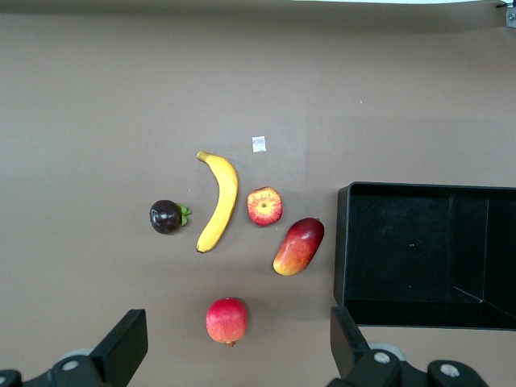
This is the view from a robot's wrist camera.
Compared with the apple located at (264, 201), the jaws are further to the left in the image.
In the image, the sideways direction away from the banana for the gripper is right.
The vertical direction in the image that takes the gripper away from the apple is down.
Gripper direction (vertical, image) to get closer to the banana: up.
